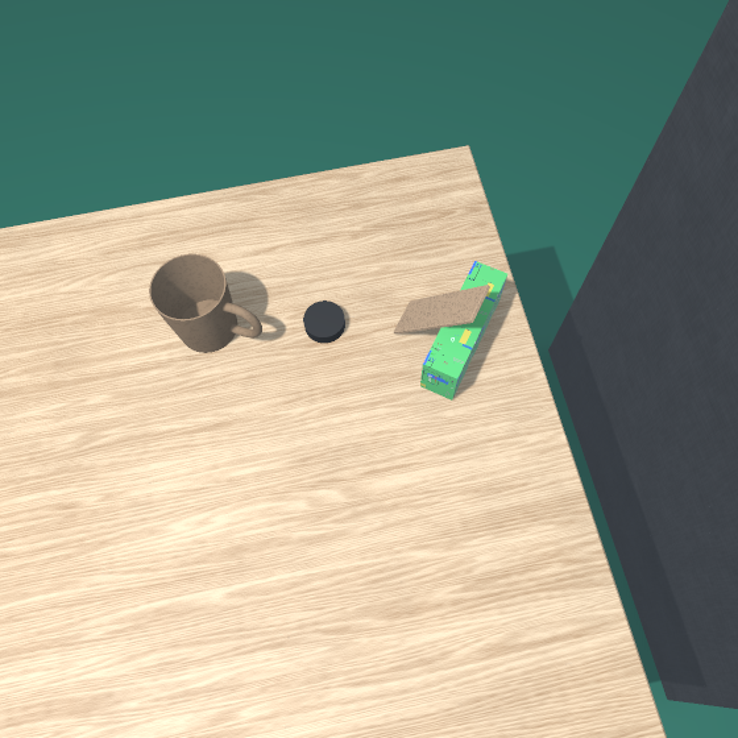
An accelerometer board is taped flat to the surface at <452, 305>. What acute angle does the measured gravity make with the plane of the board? 40 degrees
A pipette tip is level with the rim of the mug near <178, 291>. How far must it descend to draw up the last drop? 85 millimeters
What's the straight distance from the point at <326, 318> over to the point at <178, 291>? 165 millimeters
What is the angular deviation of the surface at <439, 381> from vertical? 0 degrees
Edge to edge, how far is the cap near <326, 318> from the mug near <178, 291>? 50 millimeters
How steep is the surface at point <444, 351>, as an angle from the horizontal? 0 degrees
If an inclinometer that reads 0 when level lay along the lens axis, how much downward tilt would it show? 67 degrees
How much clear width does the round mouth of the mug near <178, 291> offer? 75 millimeters
